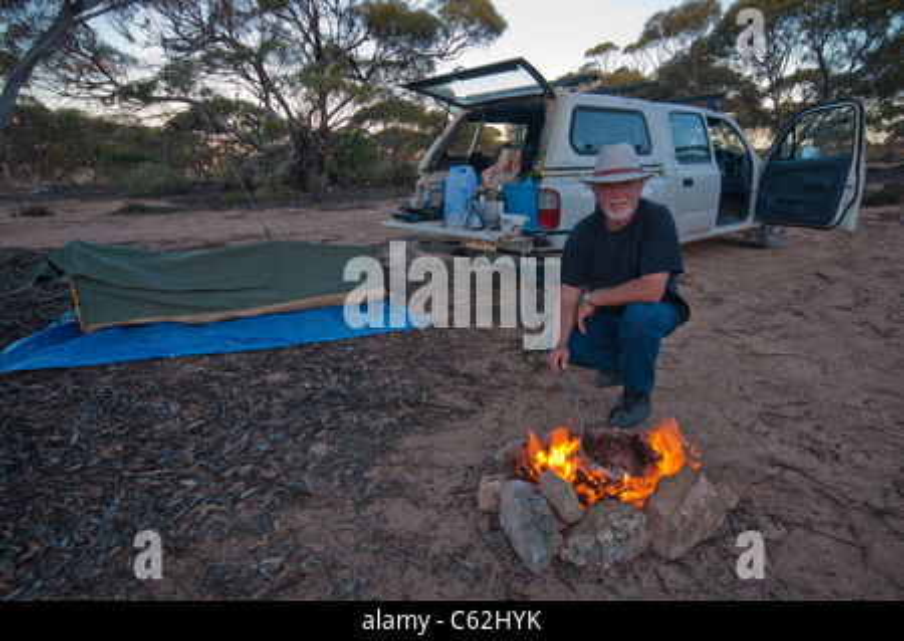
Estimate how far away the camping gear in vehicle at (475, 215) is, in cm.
469.3
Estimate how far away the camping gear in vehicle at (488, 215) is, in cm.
462.9
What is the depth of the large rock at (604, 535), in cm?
188.1
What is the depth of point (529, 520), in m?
1.902
